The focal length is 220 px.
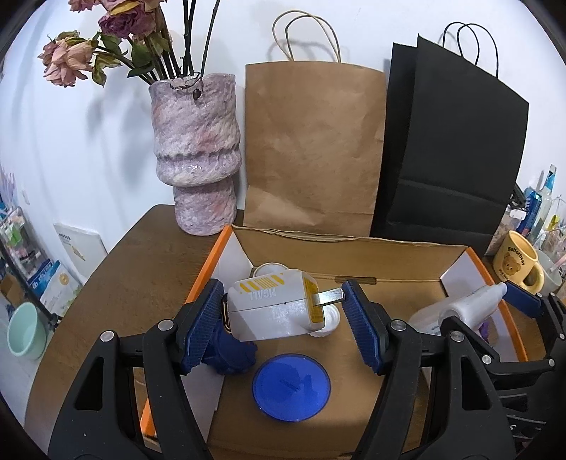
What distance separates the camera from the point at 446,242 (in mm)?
277

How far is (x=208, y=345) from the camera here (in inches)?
5.73

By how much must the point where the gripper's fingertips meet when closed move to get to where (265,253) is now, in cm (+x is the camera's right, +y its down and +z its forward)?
(-1.8, -0.1, 12.7)

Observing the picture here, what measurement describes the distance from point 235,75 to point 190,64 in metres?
0.116

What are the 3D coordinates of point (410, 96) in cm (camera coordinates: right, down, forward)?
(15.4, -15.3, 19.4)

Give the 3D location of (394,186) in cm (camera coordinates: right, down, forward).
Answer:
(14.7, -5.0, 25.5)

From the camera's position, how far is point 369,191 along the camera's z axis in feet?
0.967

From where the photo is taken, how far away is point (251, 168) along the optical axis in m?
0.327

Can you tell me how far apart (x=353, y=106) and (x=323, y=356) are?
11.60 inches

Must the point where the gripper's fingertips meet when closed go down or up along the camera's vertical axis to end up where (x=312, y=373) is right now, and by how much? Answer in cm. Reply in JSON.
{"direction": "down", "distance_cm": 9.3}

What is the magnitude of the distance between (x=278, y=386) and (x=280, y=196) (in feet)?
0.844

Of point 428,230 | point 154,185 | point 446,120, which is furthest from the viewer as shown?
point 154,185

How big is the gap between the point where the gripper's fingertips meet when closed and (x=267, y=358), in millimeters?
104

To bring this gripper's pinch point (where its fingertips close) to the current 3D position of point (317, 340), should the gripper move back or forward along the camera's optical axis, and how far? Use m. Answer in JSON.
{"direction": "forward", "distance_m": 0.066}

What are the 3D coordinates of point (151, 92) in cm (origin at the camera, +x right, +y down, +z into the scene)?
(-16.4, -16.7, 20.3)

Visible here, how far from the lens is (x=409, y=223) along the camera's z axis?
0.272 meters

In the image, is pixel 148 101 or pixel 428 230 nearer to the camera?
pixel 428 230

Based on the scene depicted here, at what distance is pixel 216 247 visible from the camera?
20.4 cm

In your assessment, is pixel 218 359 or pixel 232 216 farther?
pixel 232 216

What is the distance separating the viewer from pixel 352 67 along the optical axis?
0.719 ft

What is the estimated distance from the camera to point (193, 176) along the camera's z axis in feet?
0.844

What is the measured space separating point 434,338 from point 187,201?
12.49 inches

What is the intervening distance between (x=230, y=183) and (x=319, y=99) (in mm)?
183

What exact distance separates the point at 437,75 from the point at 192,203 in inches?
14.86

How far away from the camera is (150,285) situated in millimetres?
241

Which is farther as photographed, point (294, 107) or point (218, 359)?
point (294, 107)

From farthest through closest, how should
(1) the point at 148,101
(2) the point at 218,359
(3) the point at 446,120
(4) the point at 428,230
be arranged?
(1) the point at 148,101 → (4) the point at 428,230 → (3) the point at 446,120 → (2) the point at 218,359
